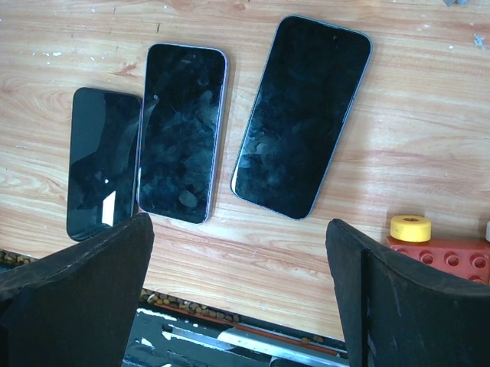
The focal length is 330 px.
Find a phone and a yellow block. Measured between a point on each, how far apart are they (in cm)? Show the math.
Phone: at (320, 53), depth ≈ 23.8 cm
Yellow block: at (410, 227), depth ≈ 22.8 cm
Gap across the image ≈ 14.0 cm
Depth gap = 23.8 − 22.8 = 1.0 cm
Straight-line distance = √(gap across the image² + depth gap²) = √(14.0² + 1.0²) = 14.0 cm
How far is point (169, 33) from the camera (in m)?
0.272
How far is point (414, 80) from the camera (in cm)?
23.5
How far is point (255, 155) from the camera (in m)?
0.265
